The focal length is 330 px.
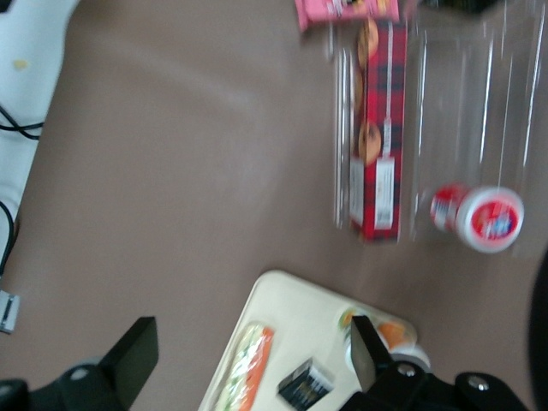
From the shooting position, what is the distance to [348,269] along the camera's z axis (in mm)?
496

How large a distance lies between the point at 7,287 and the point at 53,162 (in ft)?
0.732

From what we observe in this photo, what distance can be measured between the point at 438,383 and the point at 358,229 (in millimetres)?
310

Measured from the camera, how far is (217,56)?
0.455m

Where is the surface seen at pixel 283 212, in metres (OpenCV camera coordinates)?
(0.009, 0.010, 0.487)

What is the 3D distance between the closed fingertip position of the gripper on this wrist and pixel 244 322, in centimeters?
38.7

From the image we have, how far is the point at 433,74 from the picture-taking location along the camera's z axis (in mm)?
444

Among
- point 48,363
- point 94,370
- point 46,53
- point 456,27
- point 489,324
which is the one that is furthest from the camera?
point 48,363

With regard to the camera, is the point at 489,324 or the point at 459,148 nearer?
the point at 459,148

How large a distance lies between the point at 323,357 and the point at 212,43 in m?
0.497

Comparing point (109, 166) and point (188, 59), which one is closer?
point (188, 59)

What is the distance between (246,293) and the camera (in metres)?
0.510

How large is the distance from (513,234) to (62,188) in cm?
58.3

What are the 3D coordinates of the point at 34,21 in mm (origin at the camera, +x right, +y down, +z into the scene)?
(-338, -256, 455)

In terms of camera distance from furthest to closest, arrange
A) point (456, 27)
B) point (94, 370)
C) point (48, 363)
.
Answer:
point (48, 363), point (456, 27), point (94, 370)

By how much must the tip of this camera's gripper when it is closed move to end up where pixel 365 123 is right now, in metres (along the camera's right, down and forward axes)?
(0.104, -0.143, 0.202)

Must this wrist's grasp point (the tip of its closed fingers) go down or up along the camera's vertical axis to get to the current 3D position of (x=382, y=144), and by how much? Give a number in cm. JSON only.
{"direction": "up", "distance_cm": 12.0}

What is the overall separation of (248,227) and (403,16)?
34.6 cm

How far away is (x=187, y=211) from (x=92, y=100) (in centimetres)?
20.9

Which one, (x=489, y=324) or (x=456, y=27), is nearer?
(x=456, y=27)

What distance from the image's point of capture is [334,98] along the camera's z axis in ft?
1.495

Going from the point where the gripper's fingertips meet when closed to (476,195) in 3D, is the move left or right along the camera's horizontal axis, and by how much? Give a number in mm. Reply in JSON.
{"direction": "right", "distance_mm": 199}

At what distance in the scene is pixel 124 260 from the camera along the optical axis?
1.672ft

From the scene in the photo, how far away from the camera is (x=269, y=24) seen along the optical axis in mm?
444

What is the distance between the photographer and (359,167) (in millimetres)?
392

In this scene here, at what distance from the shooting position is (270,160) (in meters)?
0.475

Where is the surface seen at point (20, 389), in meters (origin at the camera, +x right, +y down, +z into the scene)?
(-0.072, 0.051, 0.092)
